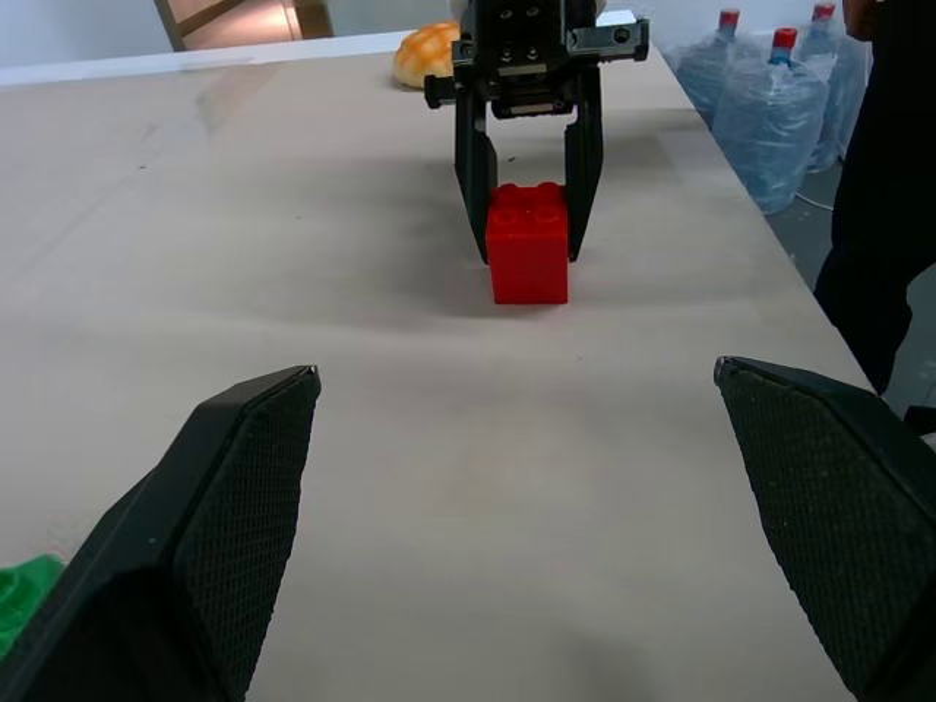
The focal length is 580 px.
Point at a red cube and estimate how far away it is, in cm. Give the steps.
Location: (528, 249)
Edges: (527, 186), (527, 303)
Size in the image = 303 - 186 = 117 px
True size ≈ 4.8 cm
Depth = focal length * true size / size in the image = 580 * 4.8 / 117 = 23.8 cm
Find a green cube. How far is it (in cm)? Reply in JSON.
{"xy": [21, 598], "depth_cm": 12.5}
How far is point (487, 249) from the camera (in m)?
0.224
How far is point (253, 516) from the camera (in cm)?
7.1
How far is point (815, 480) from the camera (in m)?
0.075
